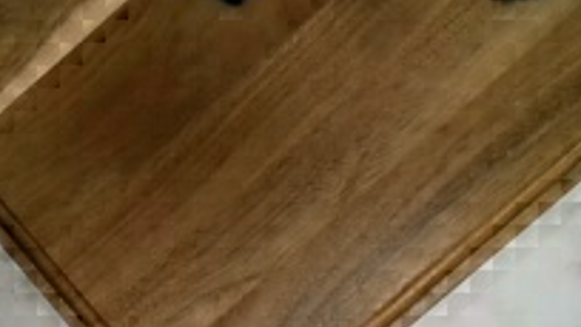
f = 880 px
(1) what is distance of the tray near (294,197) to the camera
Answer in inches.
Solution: ~17.7 inches
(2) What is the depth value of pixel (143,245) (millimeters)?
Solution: ~447 millimeters
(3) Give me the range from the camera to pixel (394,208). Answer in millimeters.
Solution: ~450 millimeters
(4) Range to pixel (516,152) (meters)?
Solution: ~0.456 meters
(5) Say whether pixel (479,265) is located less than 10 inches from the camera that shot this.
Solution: no
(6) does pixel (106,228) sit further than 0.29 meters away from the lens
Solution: yes
